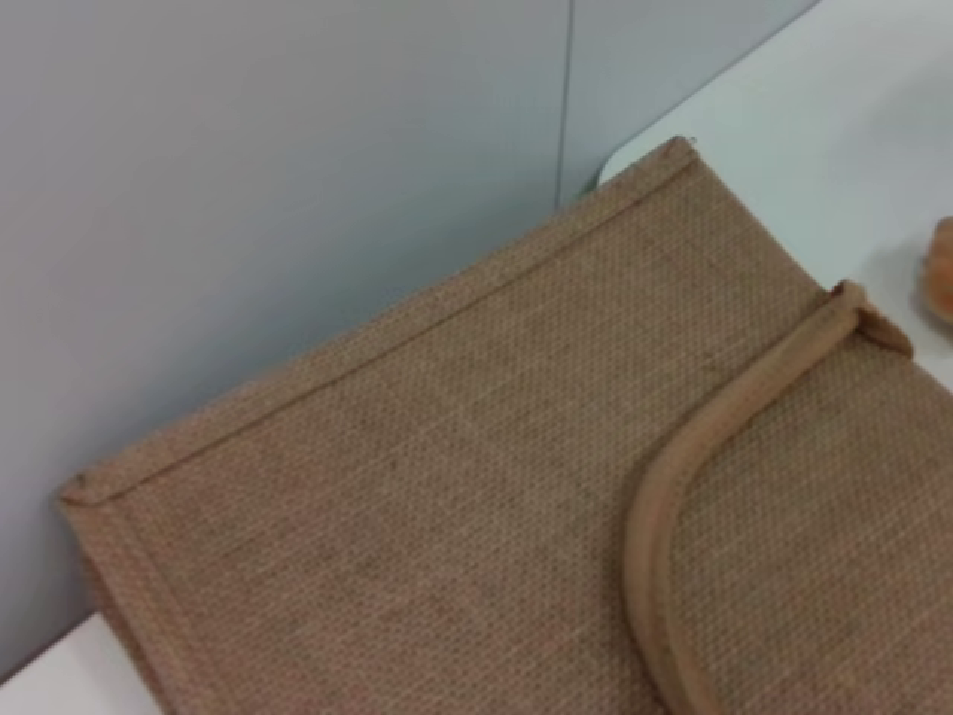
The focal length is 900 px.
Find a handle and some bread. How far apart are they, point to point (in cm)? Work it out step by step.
Handle: pixel (661, 520), depth: about 26.2 cm
Bread: pixel (944, 268), depth: about 34.1 cm
Offset in the image plane: about 14.6 cm
Depth offset = 34.1 - 26.2 = 7.9 cm
Distance = sqrt(offset in the image plane^2 + depth offset^2) = sqrt(14.6^2 + 7.9^2) = 16.6 cm
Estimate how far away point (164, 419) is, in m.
0.30
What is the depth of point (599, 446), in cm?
28.4
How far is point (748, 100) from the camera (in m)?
0.45
